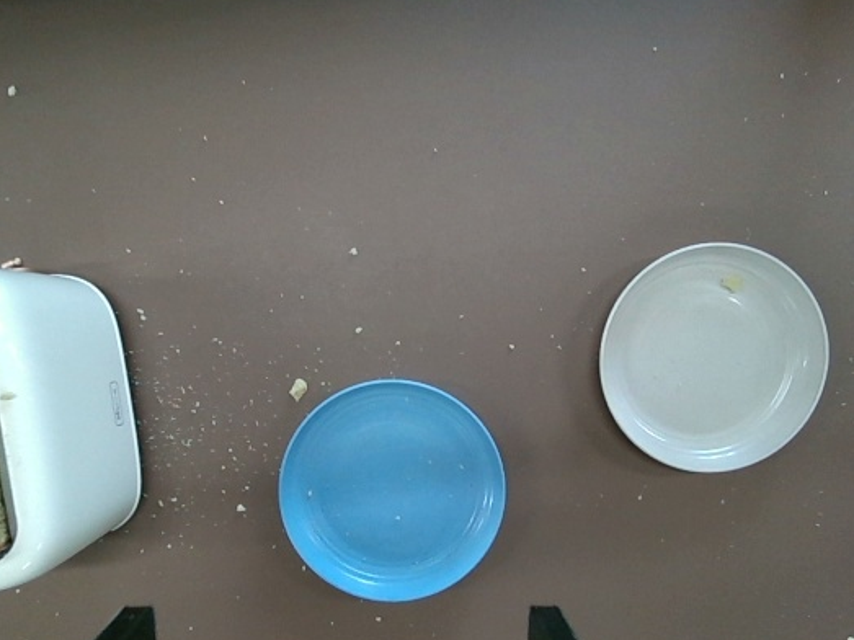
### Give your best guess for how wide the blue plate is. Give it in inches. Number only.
7.8

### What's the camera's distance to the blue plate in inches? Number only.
22.4

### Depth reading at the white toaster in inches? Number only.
16.6

